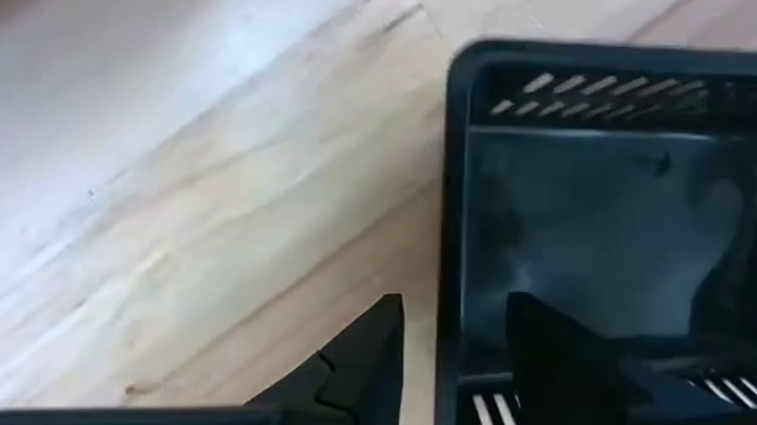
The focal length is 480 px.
> How far ahead along the tool axis is the half-hidden black basket located at [661, 168] from the TCP, in centimetres? Format: JSON
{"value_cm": 5.3}
> My camera shows the half-hidden black basket located at [661, 168]; should I move up or down in this frame to point straight at it? Format: JSON
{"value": "up"}
